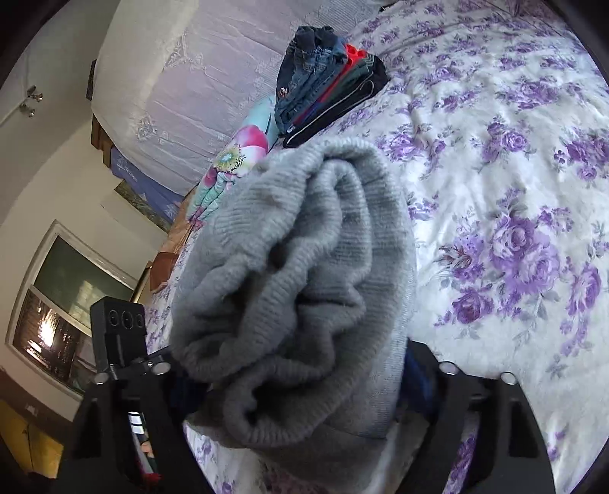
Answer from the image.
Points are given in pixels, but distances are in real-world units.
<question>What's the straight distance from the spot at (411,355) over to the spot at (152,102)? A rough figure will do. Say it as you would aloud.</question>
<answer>forty-eight inches</answer>
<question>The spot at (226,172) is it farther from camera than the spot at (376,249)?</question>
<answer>yes</answer>
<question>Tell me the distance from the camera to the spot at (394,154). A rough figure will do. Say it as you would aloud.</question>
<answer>seven inches</answer>
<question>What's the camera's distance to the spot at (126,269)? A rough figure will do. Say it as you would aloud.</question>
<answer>fifty-seven inches</answer>
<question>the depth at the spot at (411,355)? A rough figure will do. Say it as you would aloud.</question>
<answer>three inches</answer>
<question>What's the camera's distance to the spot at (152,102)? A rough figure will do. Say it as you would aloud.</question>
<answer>twenty-eight inches</answer>
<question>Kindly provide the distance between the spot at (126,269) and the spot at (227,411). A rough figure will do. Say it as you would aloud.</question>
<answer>seventy-seven inches</answer>
